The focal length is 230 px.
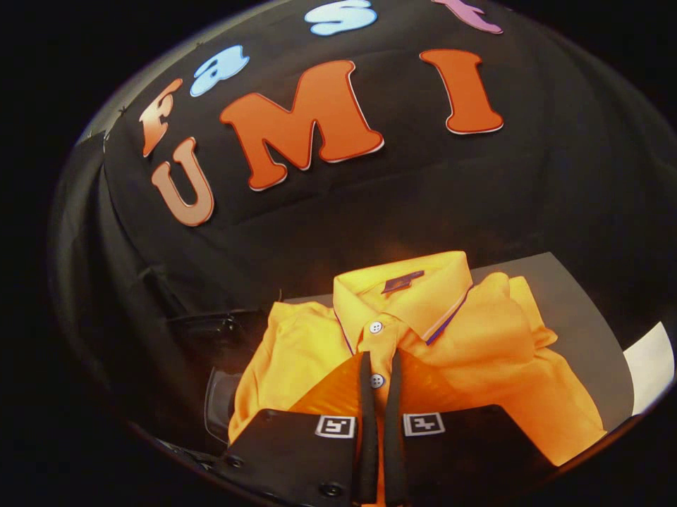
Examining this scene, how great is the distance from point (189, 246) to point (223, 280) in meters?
0.22

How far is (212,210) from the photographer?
662 mm

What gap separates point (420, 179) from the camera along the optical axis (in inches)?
20.57

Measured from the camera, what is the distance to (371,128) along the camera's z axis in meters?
0.47

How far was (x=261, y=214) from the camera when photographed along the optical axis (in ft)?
2.12

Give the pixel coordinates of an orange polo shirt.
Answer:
(487,352)

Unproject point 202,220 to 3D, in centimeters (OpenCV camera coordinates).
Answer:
(-48.9, -13.4, 68.9)

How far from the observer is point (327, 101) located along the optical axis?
43.7 centimetres

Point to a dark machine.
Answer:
(205, 332)

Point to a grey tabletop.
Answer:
[572, 310]

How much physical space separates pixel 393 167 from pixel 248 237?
0.50m

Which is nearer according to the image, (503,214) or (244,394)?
(244,394)

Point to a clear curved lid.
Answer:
(218, 402)

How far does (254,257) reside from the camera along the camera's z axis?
745 millimetres

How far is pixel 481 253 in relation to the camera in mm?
614

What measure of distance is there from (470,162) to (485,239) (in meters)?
0.28

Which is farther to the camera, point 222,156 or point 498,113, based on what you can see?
point 222,156

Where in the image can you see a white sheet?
(651, 365)

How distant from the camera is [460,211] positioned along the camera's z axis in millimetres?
551

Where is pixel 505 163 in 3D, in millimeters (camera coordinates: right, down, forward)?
(433, -291, 441)

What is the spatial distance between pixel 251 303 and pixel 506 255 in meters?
1.00

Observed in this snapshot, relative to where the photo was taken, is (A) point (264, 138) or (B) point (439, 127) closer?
(B) point (439, 127)
